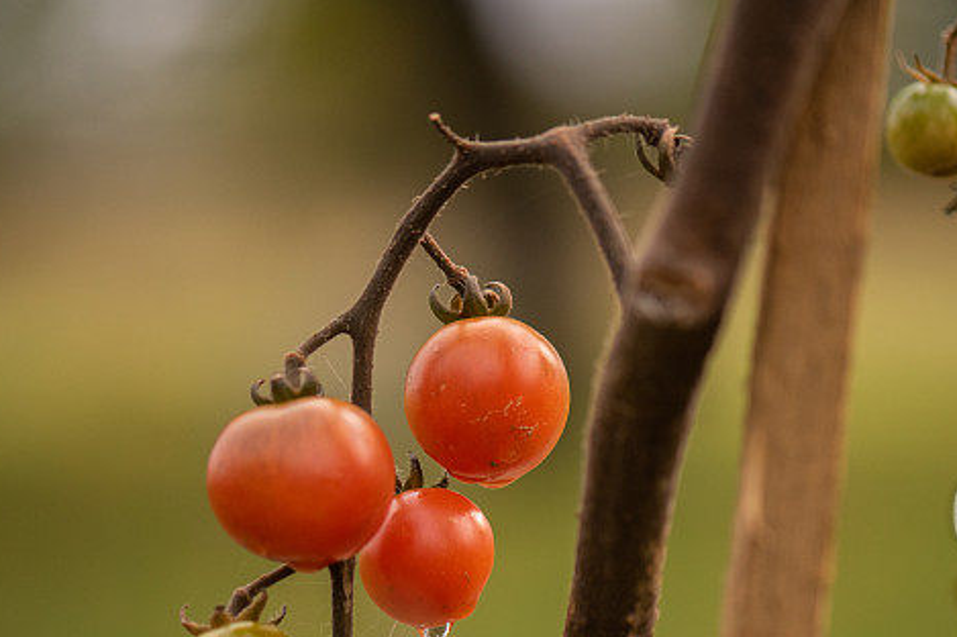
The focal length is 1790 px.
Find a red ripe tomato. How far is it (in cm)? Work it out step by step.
Position in the image: (300, 480)
Opposite edges: (205, 484), (394, 476)
Size in the image = sqrt((394 - 205)^2 + (484 - 476)^2) = 189 px
Physical size ≈ 2.9 cm
Depth = focal length * physical size / size in the image = 1790 * 2.9 / 189 = 27.5 cm
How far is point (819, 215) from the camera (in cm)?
41.5
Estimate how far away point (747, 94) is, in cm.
23.8
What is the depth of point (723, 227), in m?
0.238
